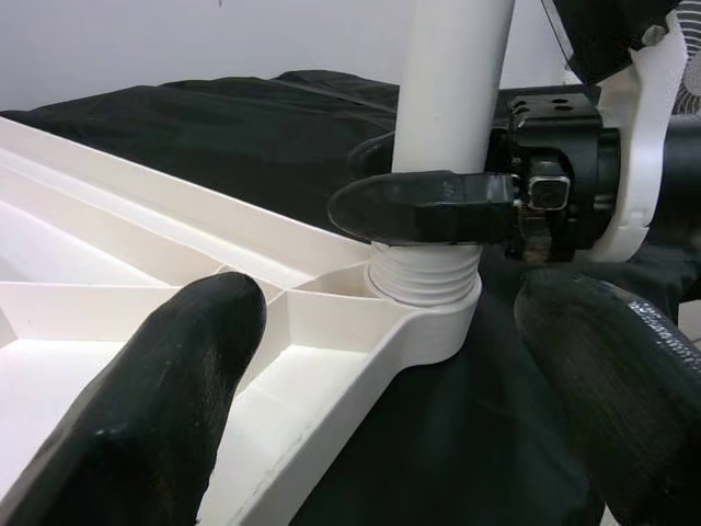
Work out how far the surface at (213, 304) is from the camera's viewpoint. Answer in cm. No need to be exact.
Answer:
around 8 centimeters
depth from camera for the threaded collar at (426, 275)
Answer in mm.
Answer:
around 176 millimeters
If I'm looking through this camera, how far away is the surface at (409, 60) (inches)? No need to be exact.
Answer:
around 6 inches
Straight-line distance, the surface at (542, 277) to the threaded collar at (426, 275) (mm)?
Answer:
around 83 millimeters
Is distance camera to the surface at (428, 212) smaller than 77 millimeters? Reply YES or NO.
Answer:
NO
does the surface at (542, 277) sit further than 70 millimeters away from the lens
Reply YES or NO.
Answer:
YES
